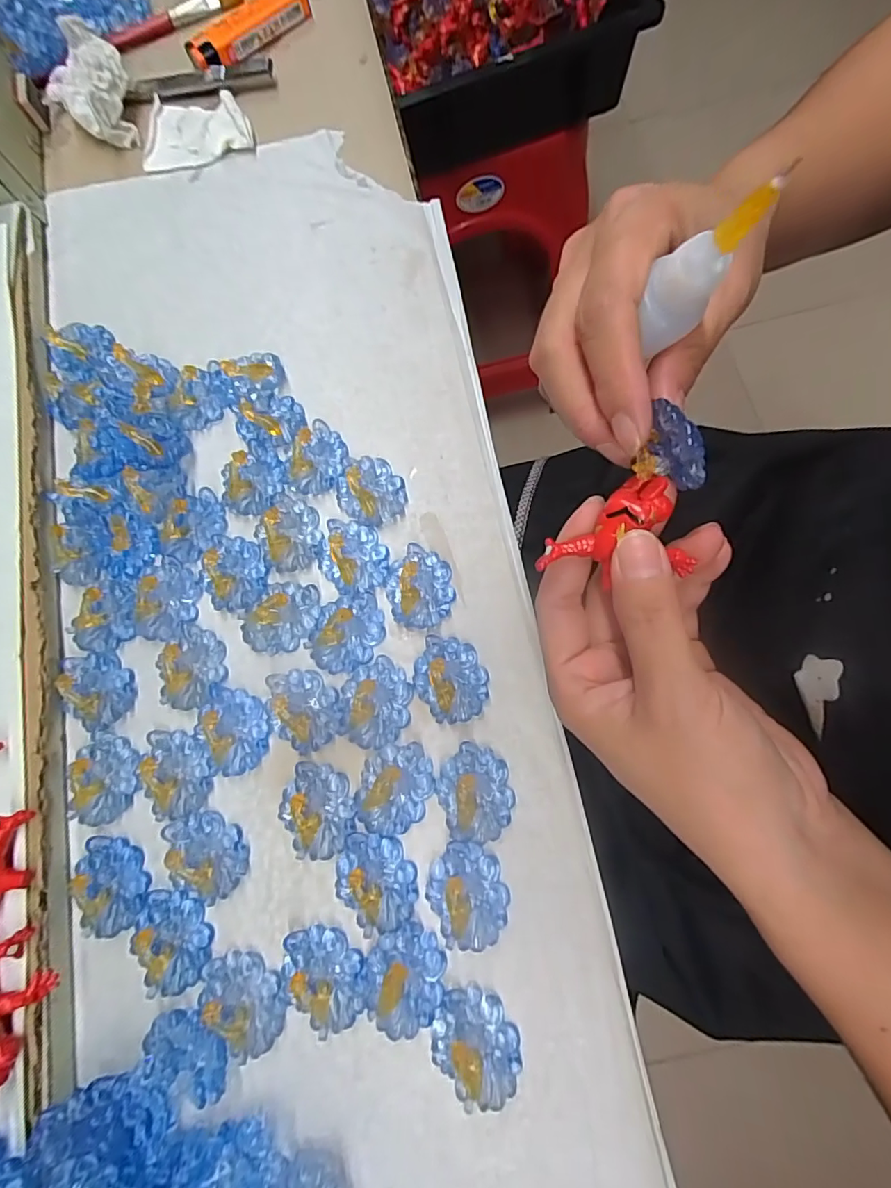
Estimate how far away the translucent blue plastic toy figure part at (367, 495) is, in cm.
24.0
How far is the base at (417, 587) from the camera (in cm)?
22.9
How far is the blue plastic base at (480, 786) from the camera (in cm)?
20.8
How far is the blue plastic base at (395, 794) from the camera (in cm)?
20.8
